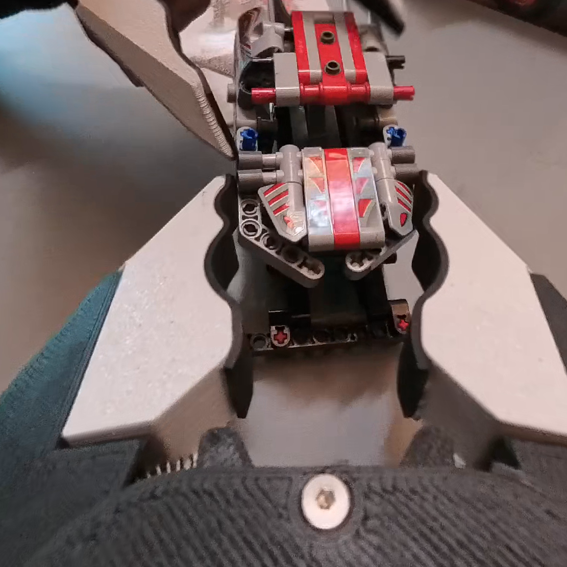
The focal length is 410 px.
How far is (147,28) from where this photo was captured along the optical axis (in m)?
0.121

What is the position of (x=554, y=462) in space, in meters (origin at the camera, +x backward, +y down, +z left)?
(-0.059, 0.024, -0.038)

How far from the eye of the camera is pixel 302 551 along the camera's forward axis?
0.051 m

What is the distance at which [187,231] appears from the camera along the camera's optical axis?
0.342ft

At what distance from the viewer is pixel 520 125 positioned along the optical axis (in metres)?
0.242

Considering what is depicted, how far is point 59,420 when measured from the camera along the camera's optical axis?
0.230 ft

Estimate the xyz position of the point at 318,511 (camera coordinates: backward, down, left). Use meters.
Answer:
(-0.059, 0.028, -0.005)

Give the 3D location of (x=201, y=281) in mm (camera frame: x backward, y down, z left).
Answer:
(-90, -2, 17)

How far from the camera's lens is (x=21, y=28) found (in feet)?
0.937

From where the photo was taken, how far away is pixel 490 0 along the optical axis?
304mm

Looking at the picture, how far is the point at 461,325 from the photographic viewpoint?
3.02 inches

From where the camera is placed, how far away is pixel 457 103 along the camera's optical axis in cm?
25.2
